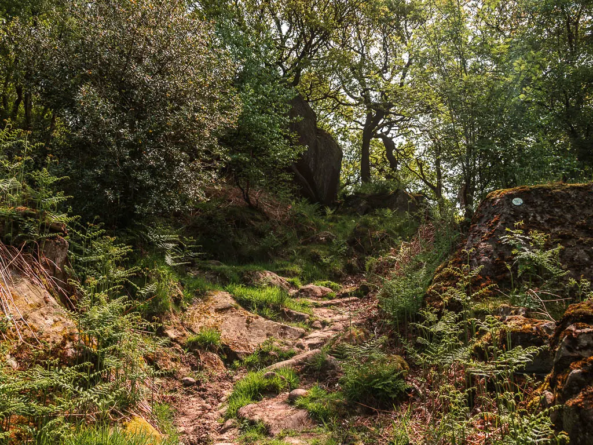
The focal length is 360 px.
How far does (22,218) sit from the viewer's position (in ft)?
14.3

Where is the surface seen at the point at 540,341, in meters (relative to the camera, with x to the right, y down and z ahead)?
(2.29, 1.12, 3.40)

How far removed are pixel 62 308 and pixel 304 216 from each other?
10100 mm

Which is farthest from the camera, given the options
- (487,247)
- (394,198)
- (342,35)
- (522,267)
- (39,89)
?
(342,35)

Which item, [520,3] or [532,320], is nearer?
[532,320]

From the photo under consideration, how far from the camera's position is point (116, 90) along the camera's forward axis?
6859 mm

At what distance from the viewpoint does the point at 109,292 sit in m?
5.18

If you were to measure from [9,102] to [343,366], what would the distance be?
48.4 feet

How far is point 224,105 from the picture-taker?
32.2 feet

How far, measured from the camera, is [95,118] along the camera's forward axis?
6.22 metres

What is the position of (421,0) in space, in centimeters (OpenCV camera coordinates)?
(292, -517, 845)

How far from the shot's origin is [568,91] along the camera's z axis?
10562 mm

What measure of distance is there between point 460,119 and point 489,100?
62cm

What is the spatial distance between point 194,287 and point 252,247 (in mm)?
3587

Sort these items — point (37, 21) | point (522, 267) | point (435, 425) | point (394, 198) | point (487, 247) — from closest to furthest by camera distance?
point (435, 425) → point (522, 267) → point (487, 247) → point (37, 21) → point (394, 198)

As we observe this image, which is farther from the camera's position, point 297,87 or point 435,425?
point 297,87

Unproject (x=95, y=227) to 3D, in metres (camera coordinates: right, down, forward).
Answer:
(-3.00, 0.07, 5.41)

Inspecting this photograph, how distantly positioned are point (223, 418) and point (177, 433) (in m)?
0.63

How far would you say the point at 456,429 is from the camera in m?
2.93

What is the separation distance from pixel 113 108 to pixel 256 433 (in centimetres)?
590

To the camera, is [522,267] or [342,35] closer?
[522,267]

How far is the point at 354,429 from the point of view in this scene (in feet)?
12.6

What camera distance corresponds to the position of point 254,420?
431cm
